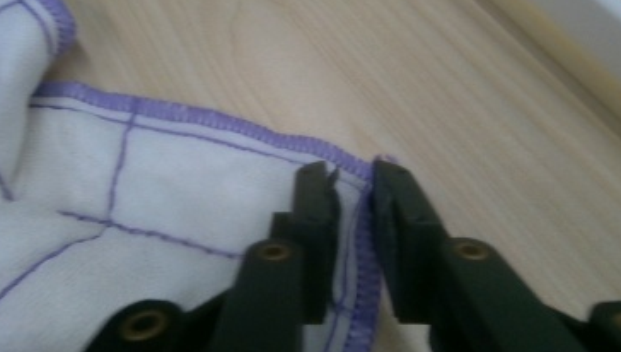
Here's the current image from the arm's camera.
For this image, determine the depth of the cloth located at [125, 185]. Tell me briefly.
I'd estimate 9.5 centimetres.

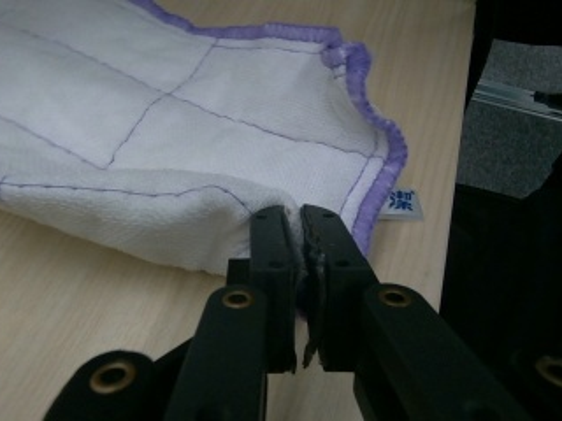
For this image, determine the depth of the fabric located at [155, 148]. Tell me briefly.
I'd estimate 13.6 centimetres.

